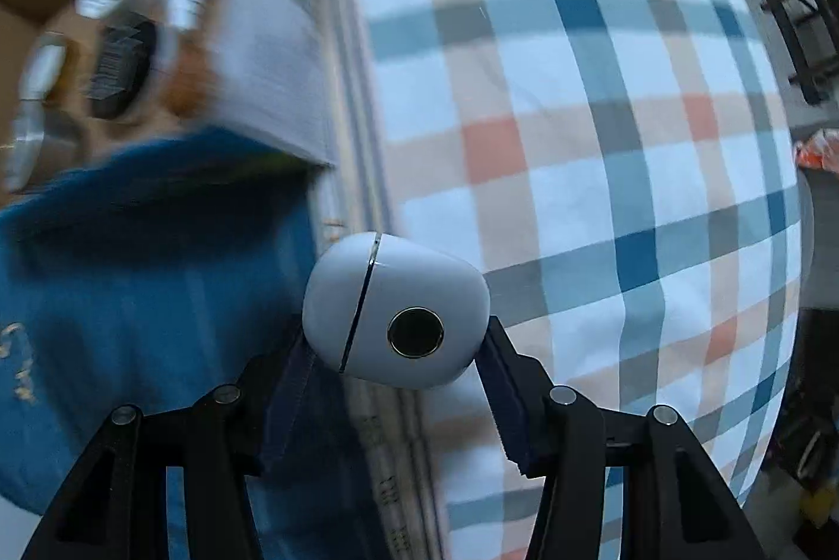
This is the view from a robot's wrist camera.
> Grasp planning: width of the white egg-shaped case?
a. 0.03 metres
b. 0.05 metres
b
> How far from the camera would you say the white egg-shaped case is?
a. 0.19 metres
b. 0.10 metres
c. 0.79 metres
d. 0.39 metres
b
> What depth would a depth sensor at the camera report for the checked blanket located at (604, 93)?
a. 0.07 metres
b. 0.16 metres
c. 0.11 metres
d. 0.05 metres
b
